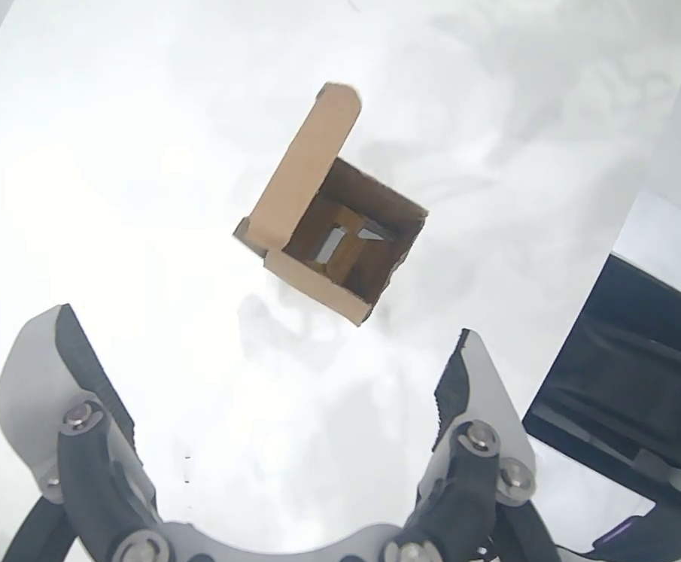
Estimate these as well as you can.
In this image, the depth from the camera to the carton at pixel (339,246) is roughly 313mm.
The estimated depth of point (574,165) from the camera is 353mm.
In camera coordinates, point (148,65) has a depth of 307mm.
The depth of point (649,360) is 635mm.
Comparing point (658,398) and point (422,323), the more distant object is point (658,398).
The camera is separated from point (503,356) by 337mm.
